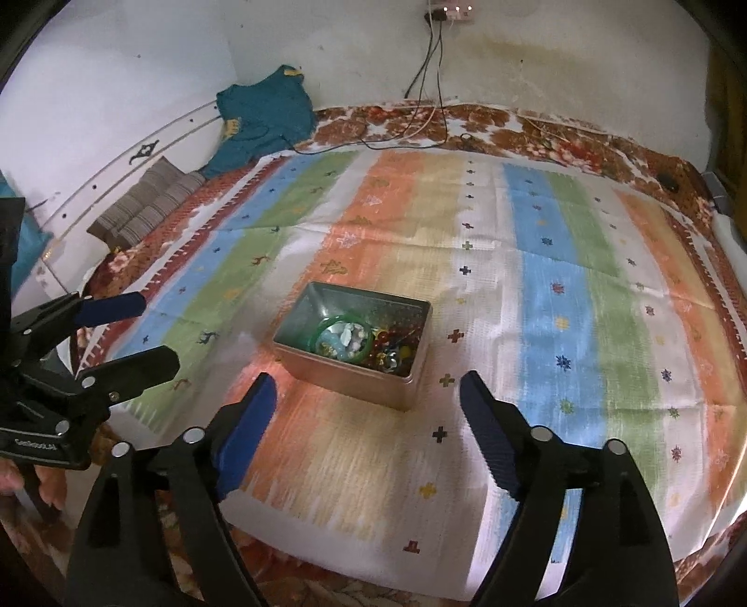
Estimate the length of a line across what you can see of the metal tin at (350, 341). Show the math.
Real size ≈ 11.0 cm
Endpoints: (338, 391), (364, 290)
Size in the image = √((364 − 338)² + (391 − 290)²) = 104 px
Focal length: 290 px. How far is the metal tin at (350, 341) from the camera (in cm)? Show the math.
Distance = focal length × real size ÷ size in the image = 290 × 11.0 ÷ 104 = 30.7 cm
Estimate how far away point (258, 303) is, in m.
0.39
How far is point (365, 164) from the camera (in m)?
0.66
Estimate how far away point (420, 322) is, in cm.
30.2
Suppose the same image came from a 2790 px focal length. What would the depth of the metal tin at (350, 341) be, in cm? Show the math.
Distance = focal length × real size ÷ size in the image = 2790 × 11.0 ÷ 104 = 295.1 cm
